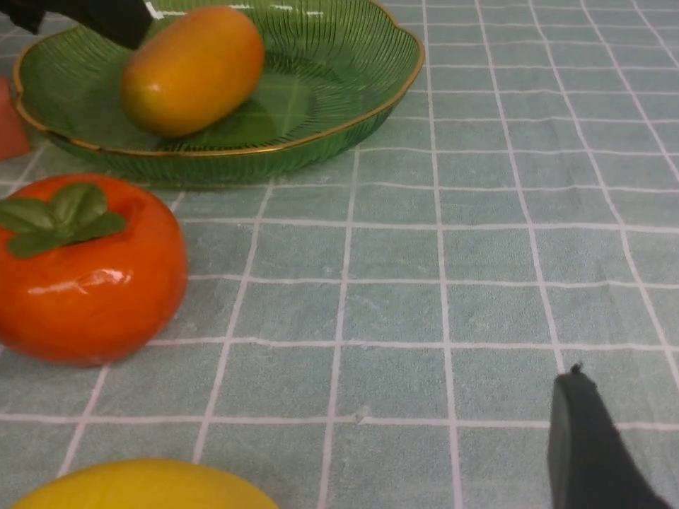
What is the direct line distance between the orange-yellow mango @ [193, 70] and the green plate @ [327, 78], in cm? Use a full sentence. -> A string stretched from the orange-yellow mango @ [193, 70] to the green plate @ [327, 78] would measure 12.7 cm.
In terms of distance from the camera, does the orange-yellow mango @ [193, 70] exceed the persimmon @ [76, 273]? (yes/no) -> yes
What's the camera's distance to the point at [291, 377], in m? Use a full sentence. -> The depth of the point at [291, 377] is 0.271 m.
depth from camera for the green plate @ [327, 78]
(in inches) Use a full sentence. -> From where the picture was taken, the green plate @ [327, 78] is about 18.5 in away.
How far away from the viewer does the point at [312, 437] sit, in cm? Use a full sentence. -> The range from the camera to the point at [312, 437] is 24.8 cm.
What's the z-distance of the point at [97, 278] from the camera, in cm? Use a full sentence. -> Seen from the camera, the point at [97, 278] lies at a depth of 24.6 cm.
